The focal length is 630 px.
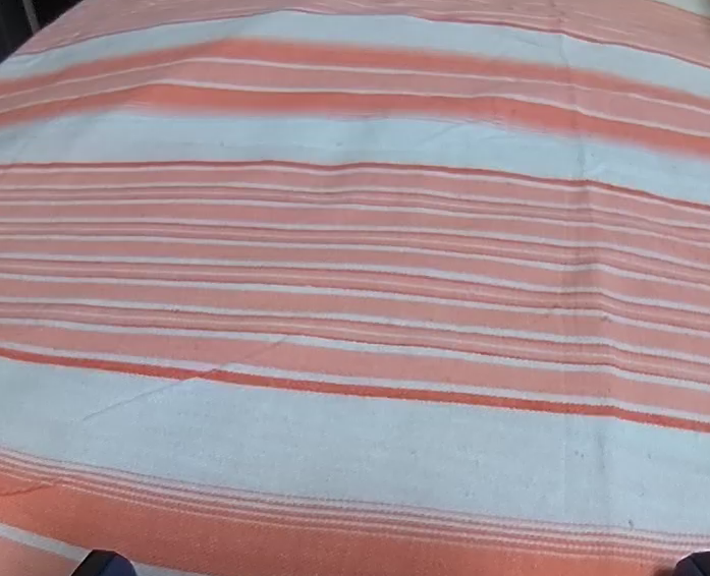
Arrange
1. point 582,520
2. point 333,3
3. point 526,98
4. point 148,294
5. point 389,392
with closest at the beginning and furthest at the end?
point 582,520, point 389,392, point 148,294, point 526,98, point 333,3

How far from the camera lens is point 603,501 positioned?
0.360 feet

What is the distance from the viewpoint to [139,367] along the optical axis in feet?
0.457

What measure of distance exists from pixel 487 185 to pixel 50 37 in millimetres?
271

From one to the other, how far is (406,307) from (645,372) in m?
0.057

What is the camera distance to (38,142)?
21.7cm

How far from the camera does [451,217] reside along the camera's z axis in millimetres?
169

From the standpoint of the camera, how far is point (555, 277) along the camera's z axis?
0.152m

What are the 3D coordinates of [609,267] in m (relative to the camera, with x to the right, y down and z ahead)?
(0.065, -0.007, 0.153)

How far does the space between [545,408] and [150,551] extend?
85mm

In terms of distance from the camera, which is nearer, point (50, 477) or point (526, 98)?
point (50, 477)

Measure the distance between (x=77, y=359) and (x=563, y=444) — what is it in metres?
0.114

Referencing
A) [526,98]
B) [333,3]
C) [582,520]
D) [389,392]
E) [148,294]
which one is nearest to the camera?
[582,520]

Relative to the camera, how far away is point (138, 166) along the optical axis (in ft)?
0.646

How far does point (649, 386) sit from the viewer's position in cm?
12.7

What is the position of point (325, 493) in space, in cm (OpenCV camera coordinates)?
(-0.6, 3.9, 11.5)

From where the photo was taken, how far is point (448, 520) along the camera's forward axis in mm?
110

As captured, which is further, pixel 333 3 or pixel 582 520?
pixel 333 3

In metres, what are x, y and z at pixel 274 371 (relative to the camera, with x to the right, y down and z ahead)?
(-0.018, 0.018, 0.136)

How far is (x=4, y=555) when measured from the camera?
0.354ft

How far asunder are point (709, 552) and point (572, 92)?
17.3 centimetres

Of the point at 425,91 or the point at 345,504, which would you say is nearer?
the point at 345,504

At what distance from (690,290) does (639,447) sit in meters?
0.053
